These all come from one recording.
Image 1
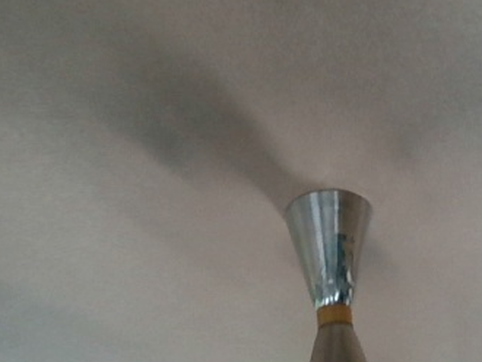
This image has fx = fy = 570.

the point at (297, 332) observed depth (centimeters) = 37
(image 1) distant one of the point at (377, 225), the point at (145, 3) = point at (377, 225)
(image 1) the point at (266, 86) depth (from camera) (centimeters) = 20
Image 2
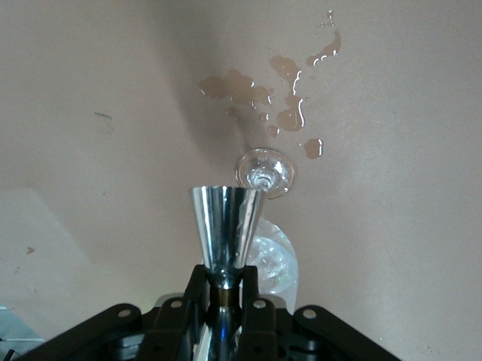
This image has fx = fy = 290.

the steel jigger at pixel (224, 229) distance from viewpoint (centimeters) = 14
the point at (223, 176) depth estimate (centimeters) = 35
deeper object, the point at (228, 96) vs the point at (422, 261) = point at (422, 261)
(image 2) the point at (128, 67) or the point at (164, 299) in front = point at (164, 299)
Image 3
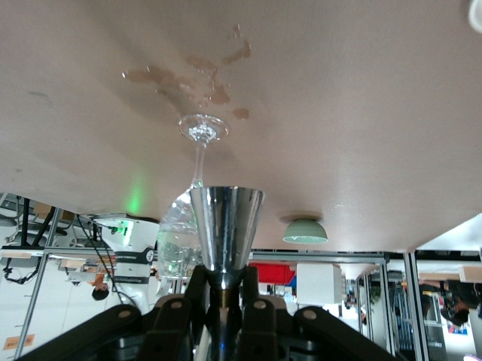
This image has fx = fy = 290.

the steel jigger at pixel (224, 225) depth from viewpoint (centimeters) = 14
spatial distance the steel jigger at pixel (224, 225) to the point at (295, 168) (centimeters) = 39
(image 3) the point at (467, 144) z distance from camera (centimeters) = 40
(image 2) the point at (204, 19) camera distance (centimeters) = 26
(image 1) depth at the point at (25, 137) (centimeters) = 23
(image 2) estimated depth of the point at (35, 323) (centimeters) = 67
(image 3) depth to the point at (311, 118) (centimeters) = 36
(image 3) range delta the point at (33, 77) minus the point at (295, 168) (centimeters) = -20
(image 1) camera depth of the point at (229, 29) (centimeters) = 18
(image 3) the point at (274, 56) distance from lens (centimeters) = 27
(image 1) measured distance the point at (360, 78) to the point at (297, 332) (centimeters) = 23
